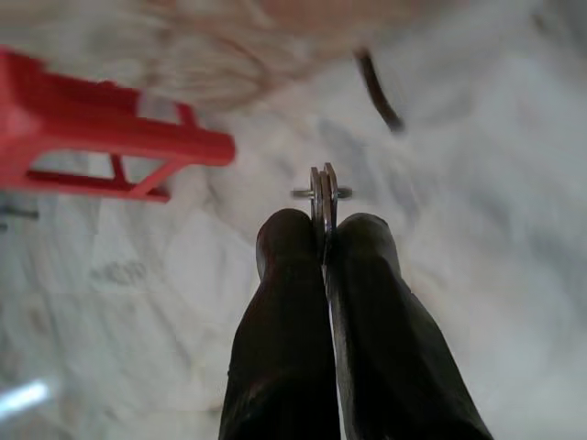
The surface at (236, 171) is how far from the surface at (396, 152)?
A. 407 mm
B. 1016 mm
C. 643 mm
A
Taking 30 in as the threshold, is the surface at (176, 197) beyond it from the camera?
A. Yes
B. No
A
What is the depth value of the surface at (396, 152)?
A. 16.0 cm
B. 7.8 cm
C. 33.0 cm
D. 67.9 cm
D
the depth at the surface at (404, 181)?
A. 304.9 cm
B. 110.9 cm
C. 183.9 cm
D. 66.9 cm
D
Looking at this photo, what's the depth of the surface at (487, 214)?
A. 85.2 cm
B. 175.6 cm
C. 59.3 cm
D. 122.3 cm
C
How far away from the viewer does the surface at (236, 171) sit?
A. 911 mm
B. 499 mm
A
